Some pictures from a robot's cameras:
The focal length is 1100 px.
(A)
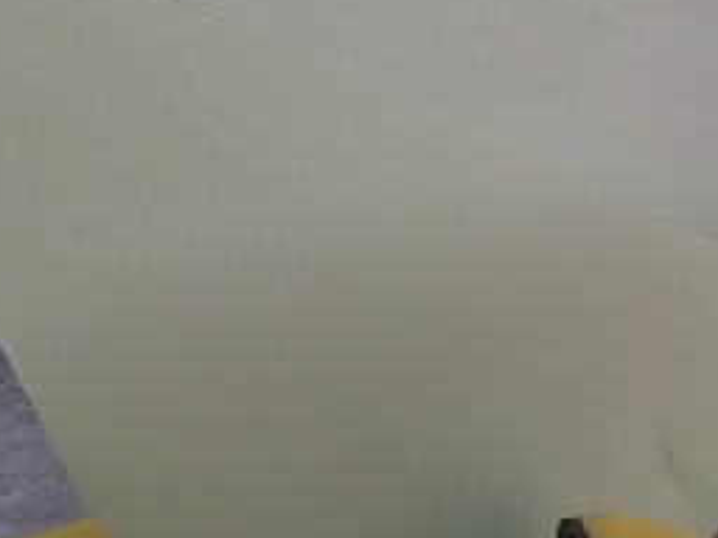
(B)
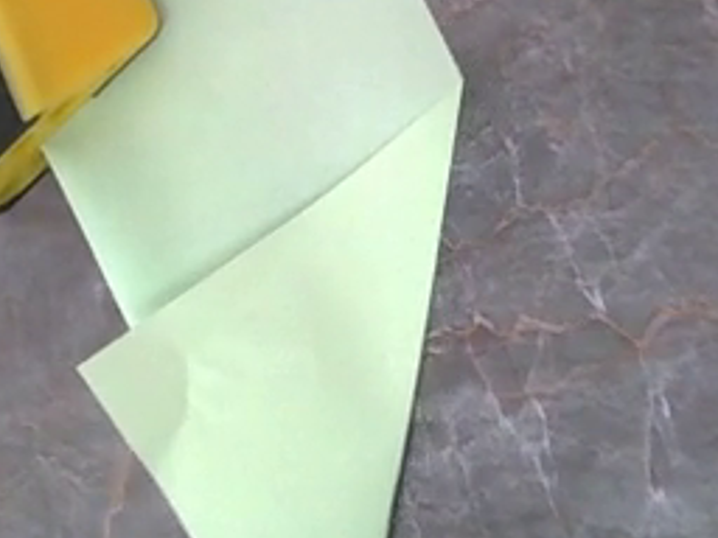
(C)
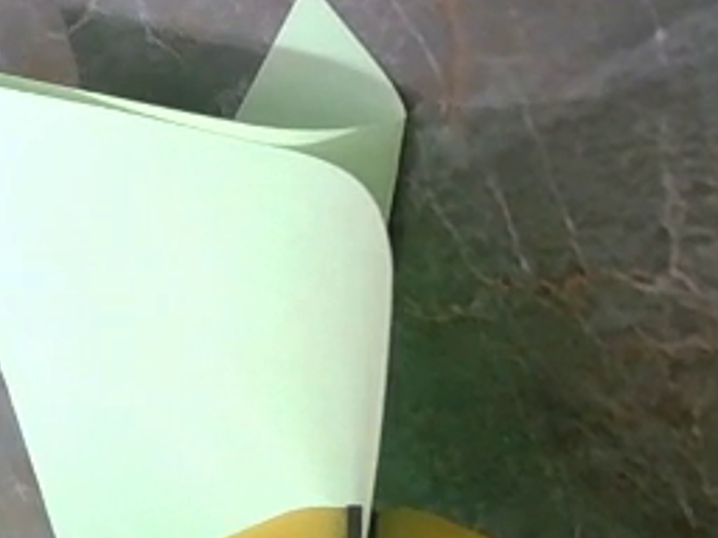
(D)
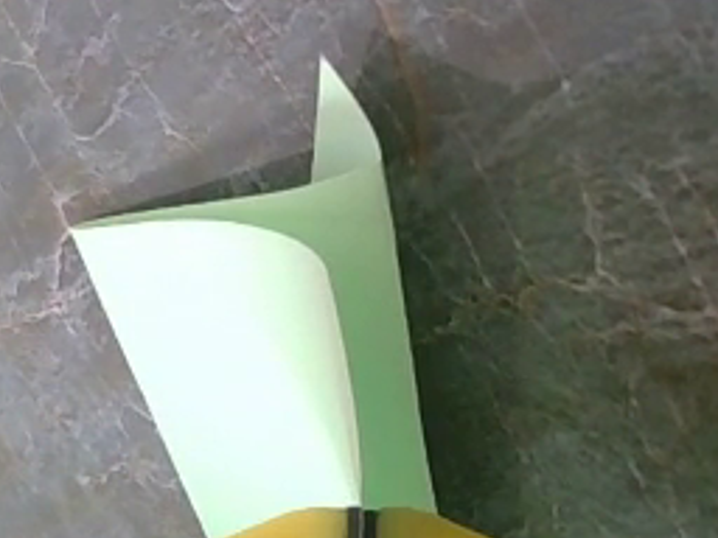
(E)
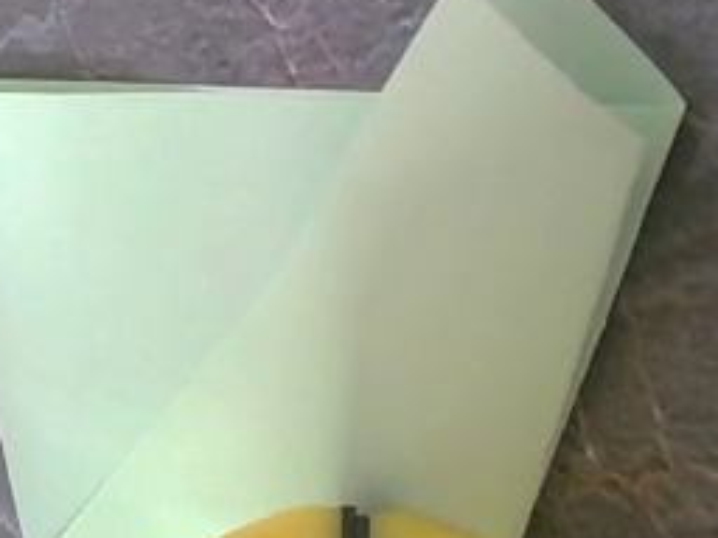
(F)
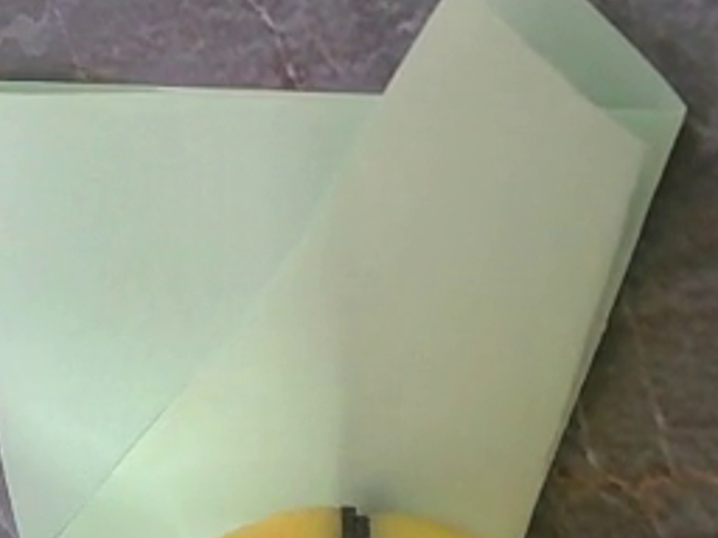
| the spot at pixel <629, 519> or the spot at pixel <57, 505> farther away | The spot at pixel <57, 505> |
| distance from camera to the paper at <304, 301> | 8.8 centimetres |
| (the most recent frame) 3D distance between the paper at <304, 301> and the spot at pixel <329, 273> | 0.4 centimetres |
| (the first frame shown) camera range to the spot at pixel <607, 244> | 10.7 centimetres |
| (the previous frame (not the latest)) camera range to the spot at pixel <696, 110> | 6.6 centimetres |
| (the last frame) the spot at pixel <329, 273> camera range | 8.5 centimetres |
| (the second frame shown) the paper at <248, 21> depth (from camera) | 23.1 centimetres |
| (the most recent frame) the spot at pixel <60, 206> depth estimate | 10.3 centimetres |
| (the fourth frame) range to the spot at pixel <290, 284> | 12.0 centimetres |
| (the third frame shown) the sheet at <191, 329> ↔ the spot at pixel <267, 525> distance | 4.0 centimetres |
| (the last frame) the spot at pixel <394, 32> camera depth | 7.6 centimetres |
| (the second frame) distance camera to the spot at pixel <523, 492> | 19.3 centimetres |
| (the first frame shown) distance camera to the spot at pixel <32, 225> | 10.6 centimetres |
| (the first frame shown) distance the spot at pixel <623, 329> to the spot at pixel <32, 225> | 5.8 centimetres |
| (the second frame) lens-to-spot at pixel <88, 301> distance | 30.1 centimetres |
